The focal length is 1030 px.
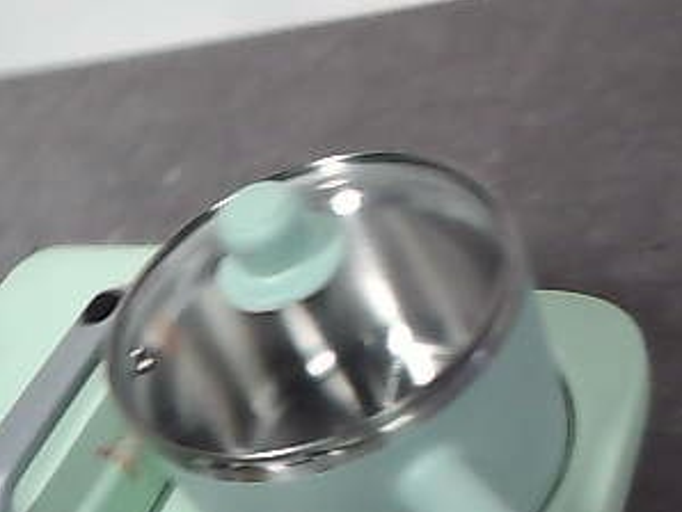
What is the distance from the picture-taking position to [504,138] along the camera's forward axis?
2.151 ft

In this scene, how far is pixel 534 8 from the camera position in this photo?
2.502 feet

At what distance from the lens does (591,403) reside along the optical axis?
16.00 inches

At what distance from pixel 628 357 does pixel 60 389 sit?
0.750 ft

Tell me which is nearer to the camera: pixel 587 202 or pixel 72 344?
pixel 72 344

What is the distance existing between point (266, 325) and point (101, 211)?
0.444 meters

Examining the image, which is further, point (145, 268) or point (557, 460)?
point (145, 268)

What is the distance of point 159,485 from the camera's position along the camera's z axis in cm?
44.1

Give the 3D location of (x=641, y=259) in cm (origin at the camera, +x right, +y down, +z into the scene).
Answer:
(14.9, 0.2, 53.6)

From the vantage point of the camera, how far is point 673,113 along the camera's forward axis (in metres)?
0.615

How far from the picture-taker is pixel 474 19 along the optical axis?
0.779 metres

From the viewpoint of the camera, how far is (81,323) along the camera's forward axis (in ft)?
1.453

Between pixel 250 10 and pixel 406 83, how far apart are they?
0.681 ft

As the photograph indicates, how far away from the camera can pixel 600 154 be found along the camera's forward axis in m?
0.611

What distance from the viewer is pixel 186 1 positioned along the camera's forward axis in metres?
0.908

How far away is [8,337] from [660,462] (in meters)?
0.318

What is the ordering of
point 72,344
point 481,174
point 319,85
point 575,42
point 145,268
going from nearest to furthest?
point 145,268 → point 72,344 → point 481,174 → point 575,42 → point 319,85

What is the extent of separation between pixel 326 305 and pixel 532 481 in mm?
96

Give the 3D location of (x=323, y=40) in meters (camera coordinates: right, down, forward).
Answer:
(-0.015, -0.173, 0.845)

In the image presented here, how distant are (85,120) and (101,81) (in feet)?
0.223

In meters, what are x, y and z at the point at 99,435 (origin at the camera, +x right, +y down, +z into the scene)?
(-0.103, 0.077, 0.430)

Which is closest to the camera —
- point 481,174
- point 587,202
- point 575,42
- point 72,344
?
point 72,344

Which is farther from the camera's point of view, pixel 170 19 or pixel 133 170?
pixel 170 19
